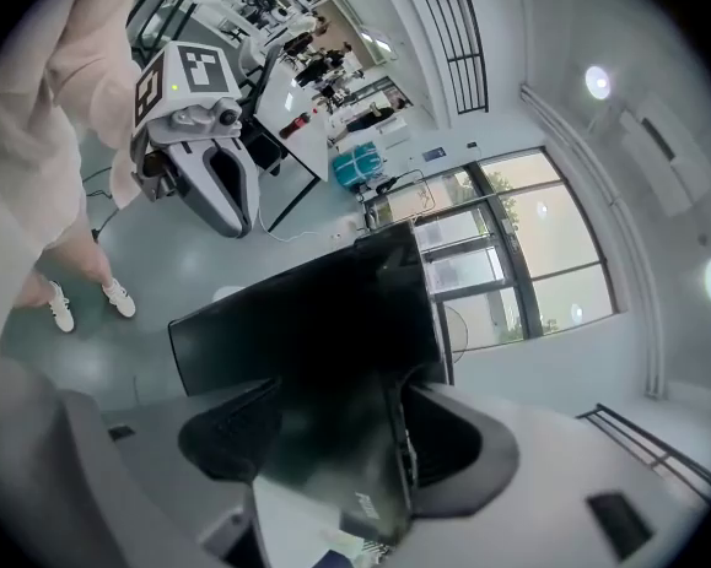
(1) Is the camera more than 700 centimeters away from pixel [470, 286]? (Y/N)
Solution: N
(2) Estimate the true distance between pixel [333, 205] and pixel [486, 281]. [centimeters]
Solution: Estimated: 283.3 centimeters.
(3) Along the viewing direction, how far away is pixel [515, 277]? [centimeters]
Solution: It's about 251.3 centimeters away.
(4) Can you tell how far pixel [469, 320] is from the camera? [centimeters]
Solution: Somewhere near 278.2 centimeters.
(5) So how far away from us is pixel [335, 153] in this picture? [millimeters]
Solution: About 3639 millimeters from the camera.
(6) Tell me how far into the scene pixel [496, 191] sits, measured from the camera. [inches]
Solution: I'd estimate 111.7 inches.
